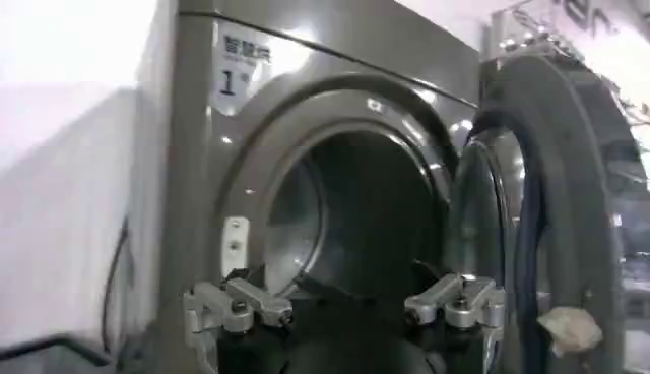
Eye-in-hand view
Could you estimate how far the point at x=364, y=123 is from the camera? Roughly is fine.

Roughly 60 cm.

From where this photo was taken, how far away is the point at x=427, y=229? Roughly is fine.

Roughly 71 cm.

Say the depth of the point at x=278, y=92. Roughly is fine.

Roughly 48 cm.

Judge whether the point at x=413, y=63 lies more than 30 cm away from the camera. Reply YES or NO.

YES.

